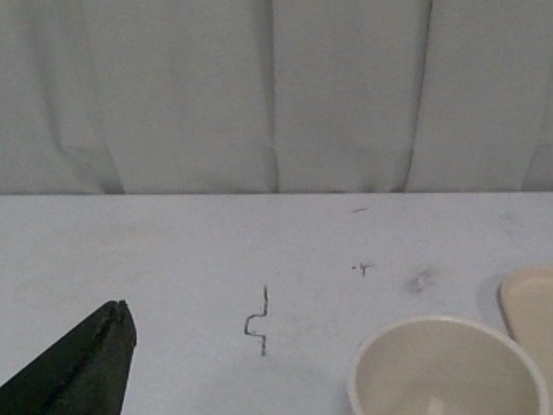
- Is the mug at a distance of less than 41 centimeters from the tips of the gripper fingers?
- yep
